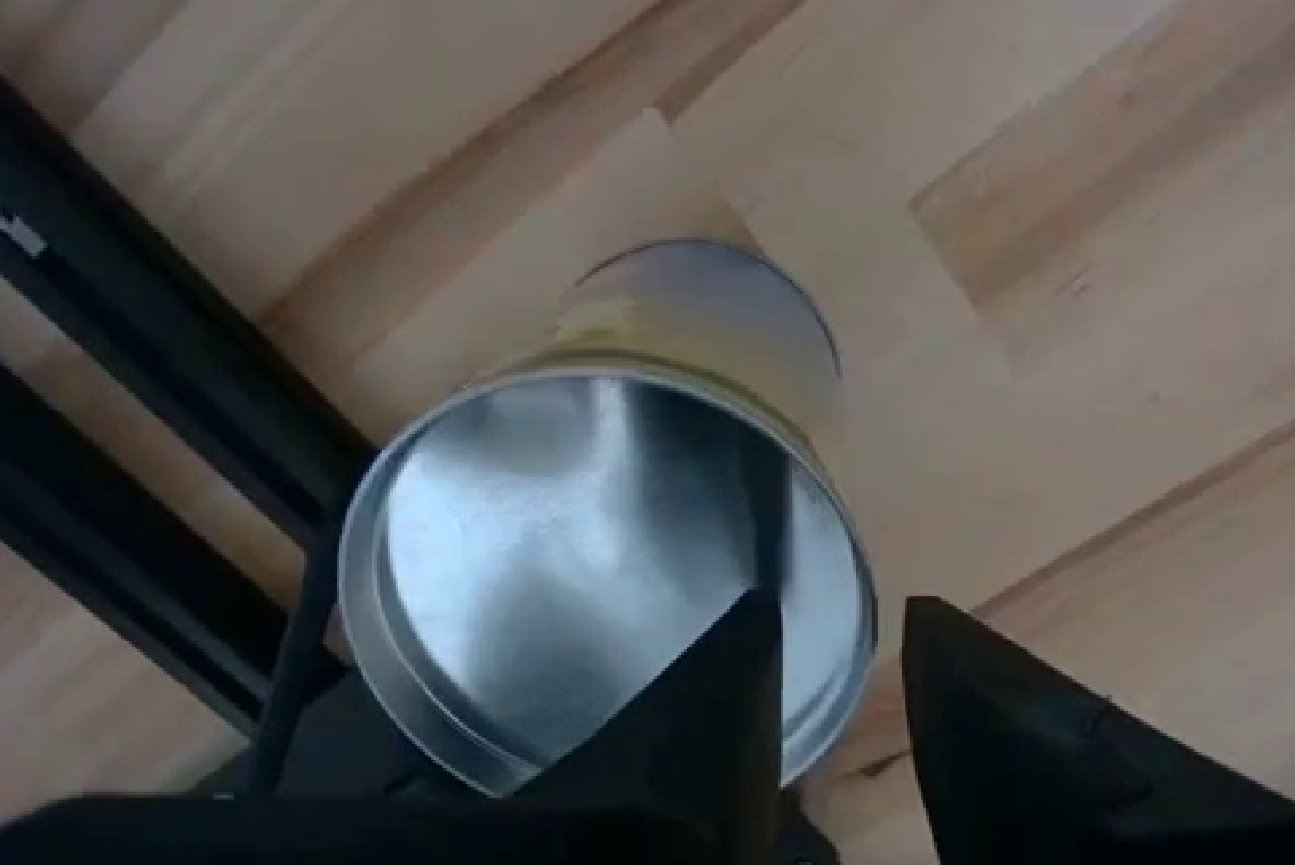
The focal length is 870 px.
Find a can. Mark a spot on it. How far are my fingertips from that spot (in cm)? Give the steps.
Where the fingertips would meet: at (859, 646), depth ≈ 11.0 cm
Can: at (547, 529), depth ≈ 11.9 cm
Ahead = object depth − fingertip depth = 11.9 − 11.0 = 0.9 cm
Right of the fingertips ≈ -4.2 cm
Down from the fingertips ≈ -1.4 cm
Total distance = √(ahead² + right² + down²) = √(0.9² + (-4.2)² + (-1.4)²) = 4.5 cm
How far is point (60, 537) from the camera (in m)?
0.199
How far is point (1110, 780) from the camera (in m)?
0.063
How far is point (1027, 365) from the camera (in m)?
0.194
